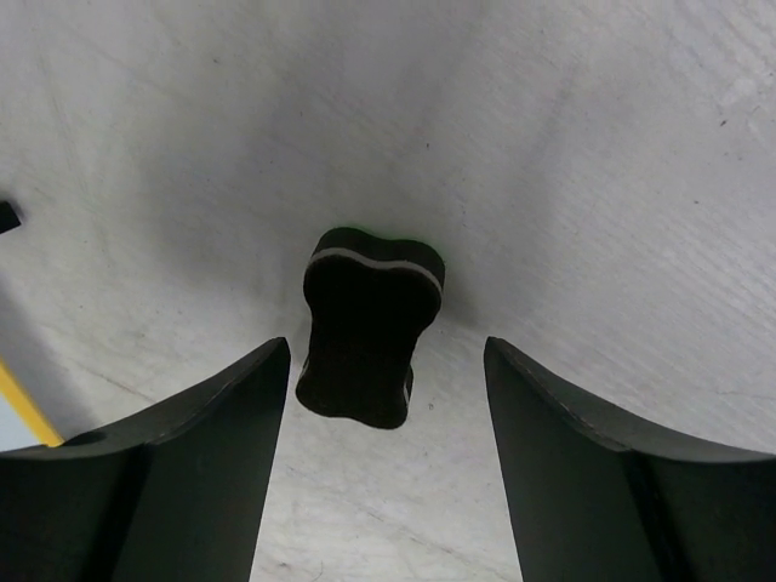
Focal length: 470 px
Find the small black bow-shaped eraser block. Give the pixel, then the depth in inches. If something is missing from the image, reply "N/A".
<367, 327>, 5.8 inches

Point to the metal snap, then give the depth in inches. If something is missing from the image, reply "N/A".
N/A

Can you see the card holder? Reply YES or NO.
NO

